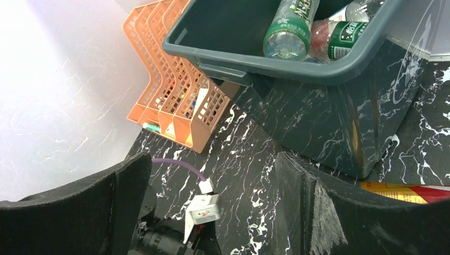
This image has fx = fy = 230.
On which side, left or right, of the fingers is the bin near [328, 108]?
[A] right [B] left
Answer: A
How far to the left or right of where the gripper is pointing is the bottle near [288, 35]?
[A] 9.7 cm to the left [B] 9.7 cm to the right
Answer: B
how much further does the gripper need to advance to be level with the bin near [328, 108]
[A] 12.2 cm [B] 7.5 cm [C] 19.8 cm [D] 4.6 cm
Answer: B
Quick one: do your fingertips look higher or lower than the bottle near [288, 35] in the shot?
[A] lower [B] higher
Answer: A
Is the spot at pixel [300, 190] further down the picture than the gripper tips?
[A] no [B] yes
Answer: B
